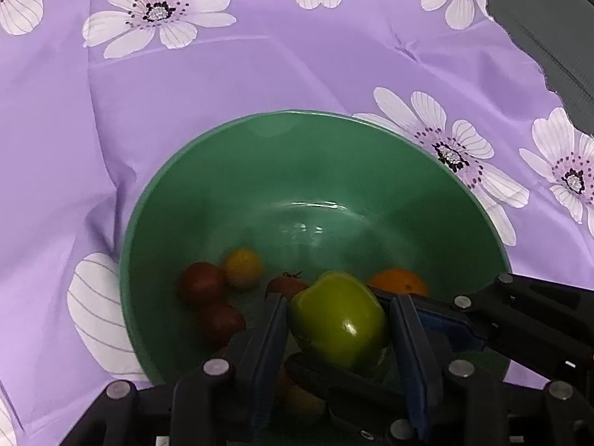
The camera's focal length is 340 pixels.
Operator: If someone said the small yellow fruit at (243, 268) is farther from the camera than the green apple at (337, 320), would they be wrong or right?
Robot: right
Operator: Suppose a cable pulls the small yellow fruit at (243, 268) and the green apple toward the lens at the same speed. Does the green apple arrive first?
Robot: yes
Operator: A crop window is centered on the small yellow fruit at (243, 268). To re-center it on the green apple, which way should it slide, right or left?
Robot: right
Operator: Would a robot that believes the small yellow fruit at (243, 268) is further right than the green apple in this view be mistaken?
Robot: yes
